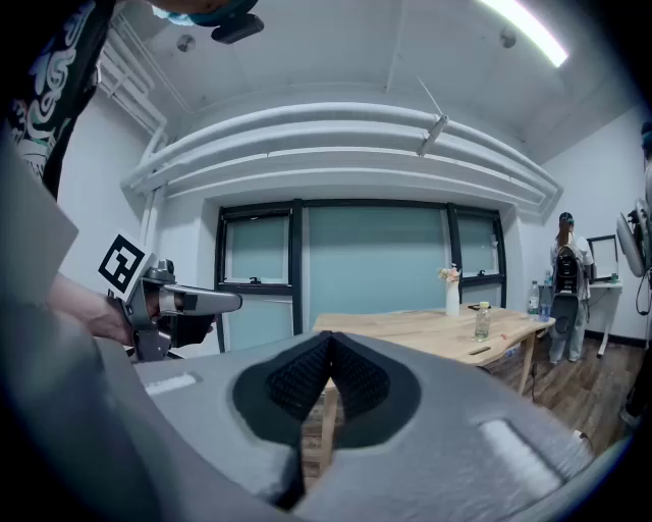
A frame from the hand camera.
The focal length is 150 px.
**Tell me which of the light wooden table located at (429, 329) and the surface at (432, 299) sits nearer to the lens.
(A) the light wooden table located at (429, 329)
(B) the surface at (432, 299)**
(A)

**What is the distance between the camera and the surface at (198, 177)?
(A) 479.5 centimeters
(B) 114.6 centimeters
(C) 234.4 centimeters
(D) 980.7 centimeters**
(B)

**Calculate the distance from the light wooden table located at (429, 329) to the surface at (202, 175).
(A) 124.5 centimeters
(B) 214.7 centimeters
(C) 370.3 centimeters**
(B)

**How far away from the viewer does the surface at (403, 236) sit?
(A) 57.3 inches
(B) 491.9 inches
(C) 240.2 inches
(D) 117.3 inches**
(A)

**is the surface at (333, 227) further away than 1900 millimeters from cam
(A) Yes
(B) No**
(B)

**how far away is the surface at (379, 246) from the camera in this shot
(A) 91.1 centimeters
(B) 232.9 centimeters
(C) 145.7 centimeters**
(C)

